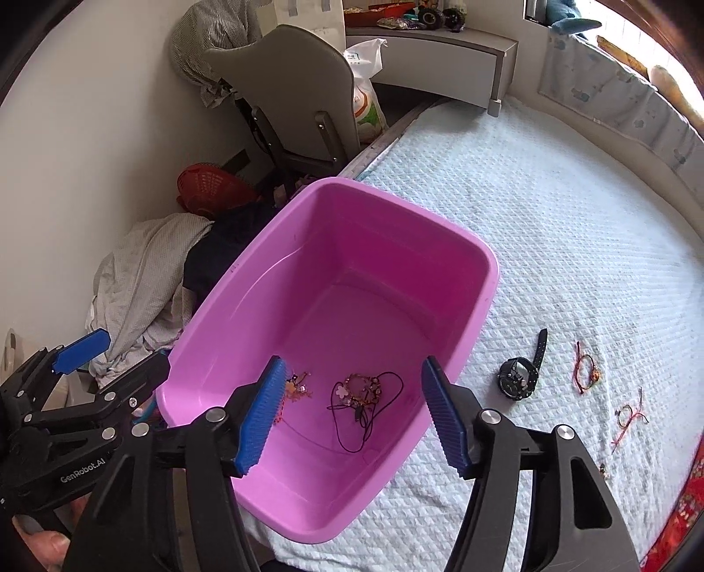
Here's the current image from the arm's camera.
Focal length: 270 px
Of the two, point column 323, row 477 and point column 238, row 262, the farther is point column 323, row 477.
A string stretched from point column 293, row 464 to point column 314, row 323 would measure 233 millimeters.
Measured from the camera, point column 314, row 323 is 444 millimeters away.
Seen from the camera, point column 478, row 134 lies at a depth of 600 millimeters.
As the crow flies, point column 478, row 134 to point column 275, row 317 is 710 millimeters.
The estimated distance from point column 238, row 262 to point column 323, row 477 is 322 millimeters.
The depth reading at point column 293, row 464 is 350 millimeters.
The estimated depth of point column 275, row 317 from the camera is 387 millimeters.
